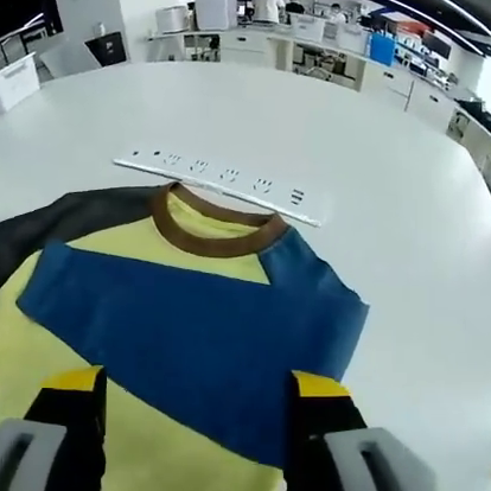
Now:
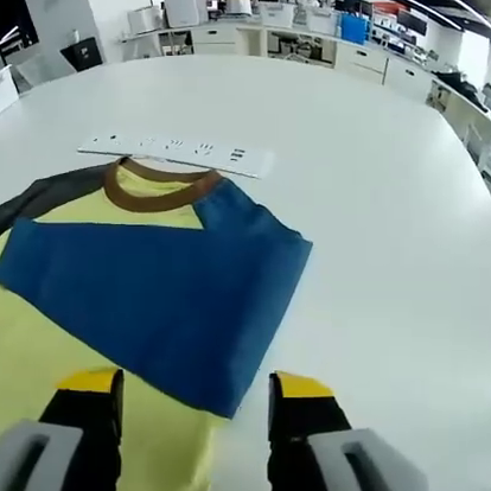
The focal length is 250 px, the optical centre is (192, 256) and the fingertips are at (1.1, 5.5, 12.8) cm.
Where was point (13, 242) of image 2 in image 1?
[44, 269]
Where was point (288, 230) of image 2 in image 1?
[349, 291]
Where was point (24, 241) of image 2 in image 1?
[57, 269]
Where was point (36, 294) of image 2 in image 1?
[72, 334]
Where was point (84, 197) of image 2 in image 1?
[129, 225]
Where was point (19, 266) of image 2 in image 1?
[52, 299]
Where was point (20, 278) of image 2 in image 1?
[53, 313]
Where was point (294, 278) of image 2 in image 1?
[353, 343]
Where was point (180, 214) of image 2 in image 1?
[244, 263]
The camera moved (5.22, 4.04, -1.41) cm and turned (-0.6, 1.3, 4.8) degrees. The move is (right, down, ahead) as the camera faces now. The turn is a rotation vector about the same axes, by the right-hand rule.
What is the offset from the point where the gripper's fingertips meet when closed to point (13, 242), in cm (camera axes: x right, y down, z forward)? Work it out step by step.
Same point in image 1: (44, 269)
Lens distortion: too large to triangulate
Estimated depth ≈ 24.2 cm
Right of the camera ≈ -21.3 cm
Down from the camera ≈ -1.7 cm
Offset = (right, down, depth) − fingertips = (-21.3, -1.7, 24.2) − (1.1, 5.5, 12.8) = (-22.4, -7.2, 11.4) cm
Between the fingers? no
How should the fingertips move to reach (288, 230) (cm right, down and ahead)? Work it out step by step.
Same point in image 1: (349, 291)
Lens distortion: too large to triangulate
Estimated depth ≈ 20.6 cm
Right of the camera ≈ 8.4 cm
Down from the camera ≈ -2.3 cm
Offset = (right, down, depth) − fingertips = (8.4, -2.3, 20.6) − (1.1, 5.5, 12.8) = (7.3, -7.8, 7.8) cm
Between the fingers? no
